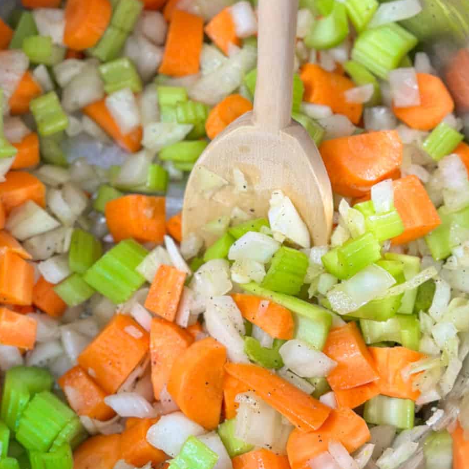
Depth of the orange carrot piece at column 280, row 396 from the viewer? A rough figure will do.
Approx. 422 millimetres.
Am I right that point column 20, row 55 is closer to the camera than point column 430, row 398, or not? Return a boolean.
False
What's the camera depth reading for point column 178, row 402? A rough figure will do.
Approx. 435 millimetres.
Work out how far the orange carrot piece at column 280, row 396 is from point column 20, row 55. A rough figure will do.
Approx. 176 millimetres.
For this image, is point column 390, row 120 less than 800 millimetres away from the camera? Return a boolean.
True
Measure point column 430, row 398 to point column 178, row 402, straight line. A rough figure will do.
Approx. 87 millimetres.
